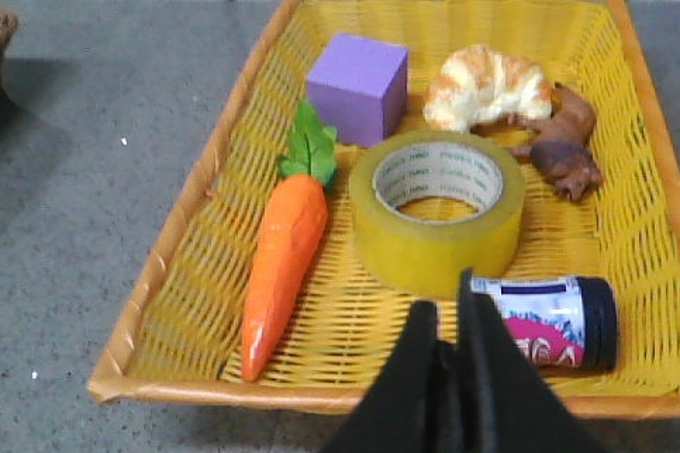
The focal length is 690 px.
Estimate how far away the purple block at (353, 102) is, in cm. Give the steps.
Real size ≈ 8.0 cm
Edge pixels: (346, 142), (367, 38)
Size in pixels = √((367 − 346)² + (142 − 38)²) = 106 px
Distance from the camera = focal length × real size / size in pixels = 690 × 8.0 / 106 = 52.1 cm
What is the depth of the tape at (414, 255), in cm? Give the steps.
Real size ≈ 10.0 cm
Edge pixels: (354, 214), (521, 214)
Size in pixels = 521 − 354 = 167 px
Distance from the camera = focal length × real size / size in pixels = 690 × 10.0 / 167 = 41.3 cm
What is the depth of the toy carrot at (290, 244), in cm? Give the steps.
Real size ≈ 3.6 cm
Edge pixels: (258, 235), (315, 252)
Size in pixels = √((315 − 258)² + (252 − 235)²) = 59 px
Distance from the camera = focal length × real size / size in pixels = 690 × 3.6 / 59 = 42.1 cm
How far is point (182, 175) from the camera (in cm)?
53.2
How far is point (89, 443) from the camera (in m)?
0.368
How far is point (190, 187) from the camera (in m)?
0.428
